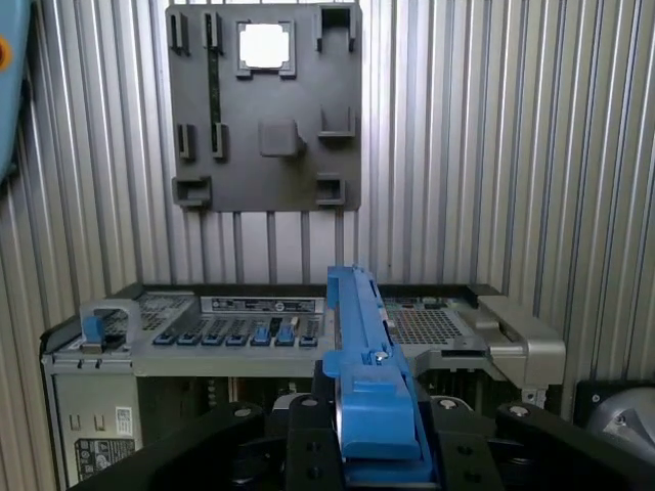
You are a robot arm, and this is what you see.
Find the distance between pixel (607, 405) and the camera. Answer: It's 19.4 inches away.
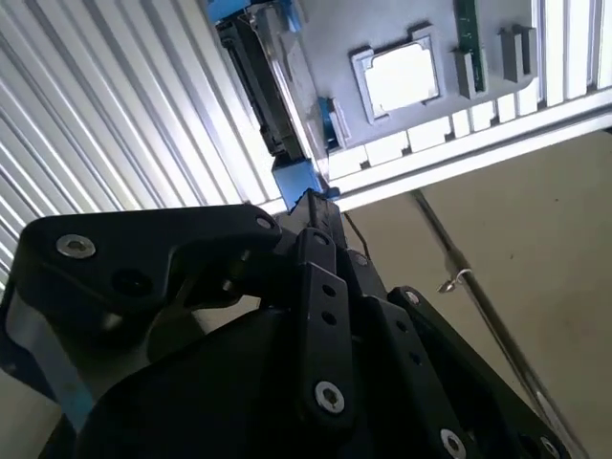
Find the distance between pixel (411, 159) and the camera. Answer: It's 13.7 inches away.
